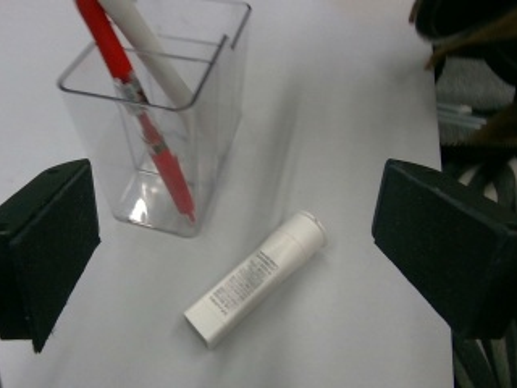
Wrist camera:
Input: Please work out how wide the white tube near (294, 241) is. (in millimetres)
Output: Probably around 19 millimetres.
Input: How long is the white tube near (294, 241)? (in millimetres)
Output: I'd say 89 millimetres.
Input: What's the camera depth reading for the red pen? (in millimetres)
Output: Approximately 170 millimetres.
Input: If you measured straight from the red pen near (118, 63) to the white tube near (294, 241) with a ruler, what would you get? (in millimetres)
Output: They're about 129 millimetres apart.
